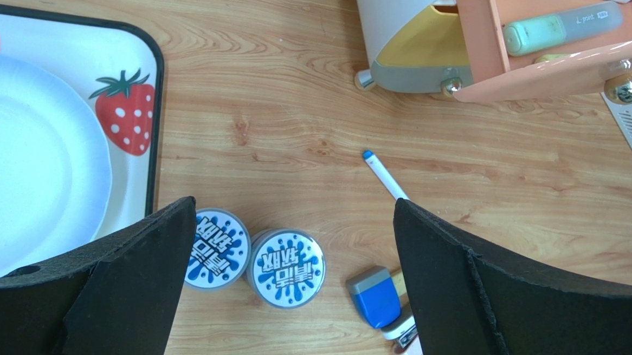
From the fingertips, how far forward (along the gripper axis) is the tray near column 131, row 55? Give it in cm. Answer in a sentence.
The forward offset of the tray near column 131, row 55 from the gripper's fingertips along the tool axis is 22.0 cm.
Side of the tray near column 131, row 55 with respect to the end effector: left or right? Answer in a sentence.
Aligning the TCP with the tray near column 131, row 55 requires a shift to the left.
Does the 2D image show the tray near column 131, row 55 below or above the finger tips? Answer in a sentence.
The tray near column 131, row 55 appears above the finger tips in the 2D image.
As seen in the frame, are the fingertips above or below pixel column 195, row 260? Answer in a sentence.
In the frame, the fingertips are above pixel column 195, row 260.
